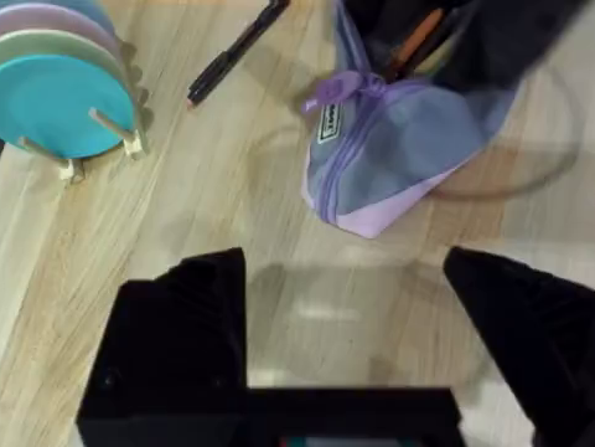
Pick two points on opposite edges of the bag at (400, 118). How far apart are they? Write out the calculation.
Actual span: about 11.8 cm
Edges: (317, 94), (484, 143)
Apparent span = sqrt((484 - 317)^2 + (143 - 94)^2) = 174 px
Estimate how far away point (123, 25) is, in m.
0.447
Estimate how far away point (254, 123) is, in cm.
38.8
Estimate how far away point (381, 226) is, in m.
0.329
